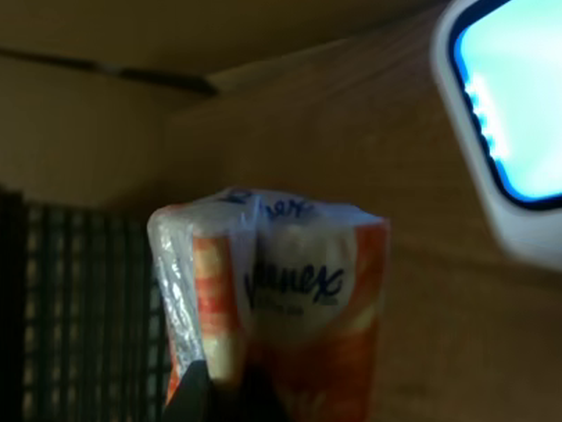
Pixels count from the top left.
the surface at (559, 40) depth (from camera):
152 mm
the surface at (371, 128) → the surface at (400, 14) length:
87 mm
measured depth of the surface at (371, 128):
348 mm
d(the surface at (514, 77), the surface at (462, 251)):
133 mm
the surface at (111, 392) distance to camera:
518 mm
depth at the surface at (400, 14):
347 mm
the surface at (425, 88) depth:
305 mm
